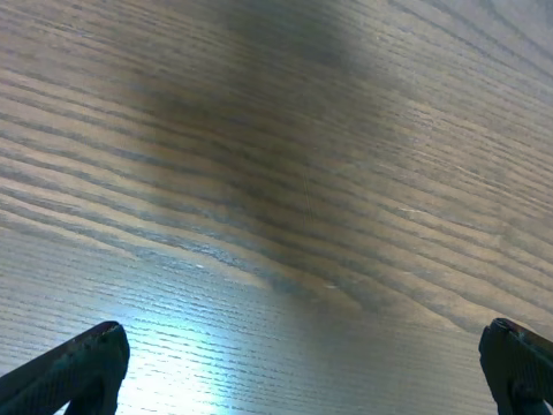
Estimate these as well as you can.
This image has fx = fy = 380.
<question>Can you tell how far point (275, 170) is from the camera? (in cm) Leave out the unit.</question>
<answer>22.8</answer>
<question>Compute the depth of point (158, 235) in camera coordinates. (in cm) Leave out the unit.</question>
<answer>21.6</answer>
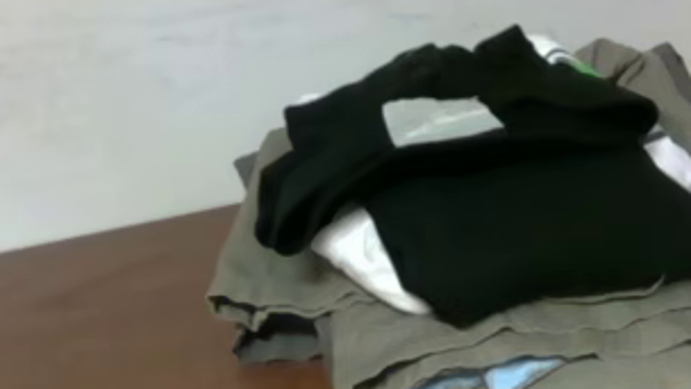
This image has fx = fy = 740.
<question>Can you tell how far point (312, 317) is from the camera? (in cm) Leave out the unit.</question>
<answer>37.1</answer>
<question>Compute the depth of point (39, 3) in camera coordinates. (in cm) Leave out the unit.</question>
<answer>54.8</answer>
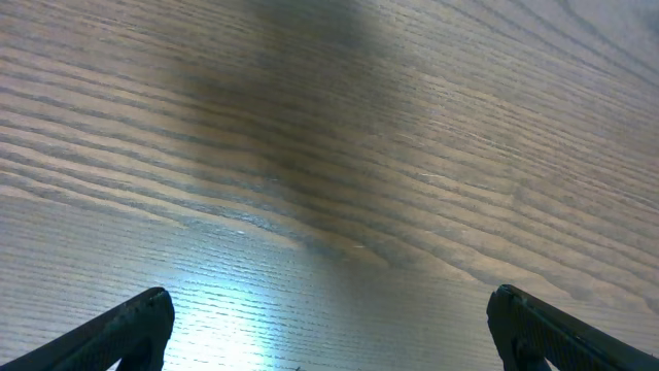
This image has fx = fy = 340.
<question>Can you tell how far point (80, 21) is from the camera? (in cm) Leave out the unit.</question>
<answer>19.7</answer>
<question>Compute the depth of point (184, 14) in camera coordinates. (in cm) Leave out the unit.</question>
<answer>21.0</answer>
